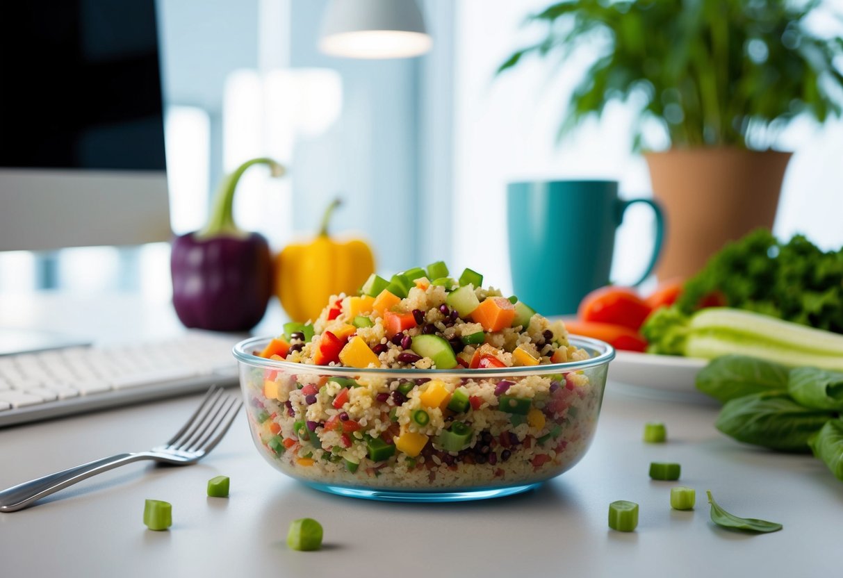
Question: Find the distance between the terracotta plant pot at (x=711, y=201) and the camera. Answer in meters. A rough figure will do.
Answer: 1.15 meters.

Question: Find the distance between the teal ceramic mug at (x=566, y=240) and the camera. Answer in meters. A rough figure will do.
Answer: 0.98 meters.

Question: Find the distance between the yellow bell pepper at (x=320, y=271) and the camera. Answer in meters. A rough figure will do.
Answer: 0.96 meters.

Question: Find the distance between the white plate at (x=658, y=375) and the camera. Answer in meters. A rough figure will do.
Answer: 0.74 meters.

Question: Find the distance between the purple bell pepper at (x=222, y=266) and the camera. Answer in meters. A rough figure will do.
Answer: 0.93 meters.

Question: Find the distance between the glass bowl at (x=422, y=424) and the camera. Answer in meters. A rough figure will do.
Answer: 0.57 meters.

